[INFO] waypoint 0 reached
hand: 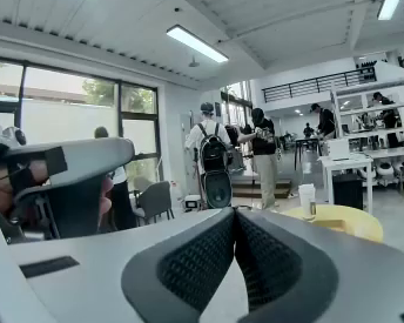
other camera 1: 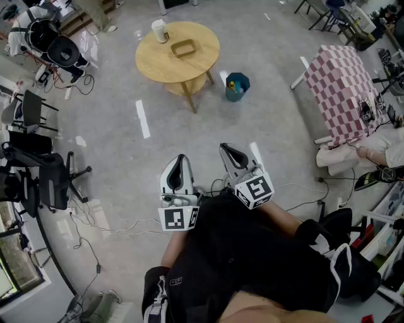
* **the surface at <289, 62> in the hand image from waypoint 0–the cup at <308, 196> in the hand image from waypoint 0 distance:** 3.45 m
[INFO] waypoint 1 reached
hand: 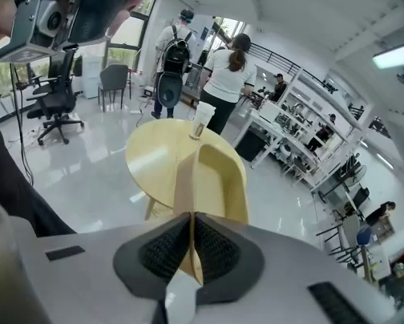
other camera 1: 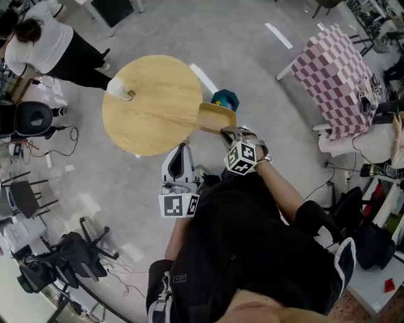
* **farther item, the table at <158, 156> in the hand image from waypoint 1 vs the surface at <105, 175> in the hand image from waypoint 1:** the surface at <105, 175> in the hand image from waypoint 1
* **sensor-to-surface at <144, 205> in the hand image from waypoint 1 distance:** 1.02 m
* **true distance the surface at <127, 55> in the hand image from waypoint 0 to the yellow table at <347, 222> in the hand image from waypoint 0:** 3.68 m
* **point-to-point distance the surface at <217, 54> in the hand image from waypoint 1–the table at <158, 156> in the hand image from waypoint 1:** 1.17 m
